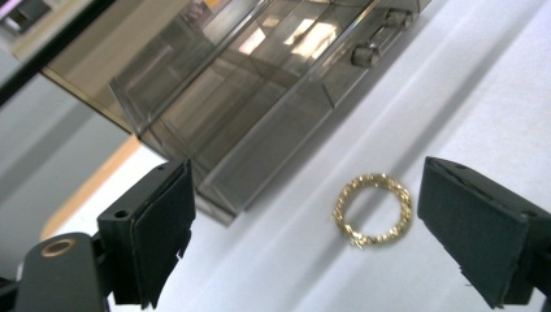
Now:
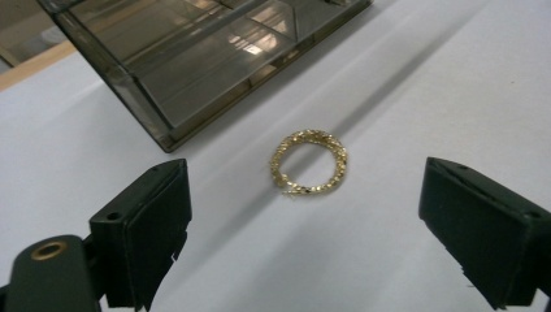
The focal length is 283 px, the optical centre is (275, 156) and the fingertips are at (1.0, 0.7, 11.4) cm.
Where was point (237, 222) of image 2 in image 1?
[310, 277]
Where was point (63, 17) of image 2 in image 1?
[146, 134]
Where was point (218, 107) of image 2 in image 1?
[280, 159]
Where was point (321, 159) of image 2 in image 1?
[385, 202]
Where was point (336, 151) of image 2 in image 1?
[399, 193]
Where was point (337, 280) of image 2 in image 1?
out of view
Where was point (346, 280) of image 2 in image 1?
out of view
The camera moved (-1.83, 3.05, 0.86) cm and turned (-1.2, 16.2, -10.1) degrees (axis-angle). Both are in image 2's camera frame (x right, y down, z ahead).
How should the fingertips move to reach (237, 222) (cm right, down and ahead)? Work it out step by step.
In image 1: (310, 277)
Lens distortion: small
Corrected for the turn = (310, 277) rotated by (1.2, -16.2, 10.1) degrees = (208, 269)
Disparity in y = 269 − 222 = 47 px
Pixels from centre = 269 − 156 = 113 px
Depth = (focal length × move down − pixels from centre × move ahead) ÷ disparity = (283 × 3.05 − 113 × 0.86) ÷ 47 = (863.15 − 97.18) ÷ 47 = 765.97 ÷ 47 = 16.3 cm
Right of the camera = (x − centre x) × depth ÷ focal length = (237 − 275) × 16.3 ÷ 283 = -2.2 cm
Down from the camera = (y − centre y) × depth ÷ focal length = (222 − 156) × 16.3 ÷ 283 = 3.8 cm
Offset = (right, down, depth) − fingertips = (-2.2, 3.8, 16.3) − (1.0, 0.7, 11.4) = (-3.2, 3.1, 4.9) cm
Between the fingers? no
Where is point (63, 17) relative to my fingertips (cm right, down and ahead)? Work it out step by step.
In image 1: (146, 134)
Lens distortion: small
Corrected for the turn = (146, 134) rotated by (1.2, -16.2, 10.1) degrees = (40, 88)
Disparity in y = 88 − 17 = 71 px
Pixels from centre = 88 − 156 = -68 px
Depth = (focal length × move down − pixels from centre × move ahead) ÷ disparity = (283 × 3.05 − (-68) × 0.86) ÷ 71 = (863.15 − (-58.48)) ÷ 71 = 921.63 ÷ 71 = 13.0 cm
Right of the camera ≈ -9.9 cm
Down from the camera ≈ -6.4 cm
Offset = (right, down, depth) − fingertips = (-9.9, -6.4, 13.0) − (1.0, 0.7, 11.4) = (-10.9, -7.1, 1.6) cm
Between the fingers? no
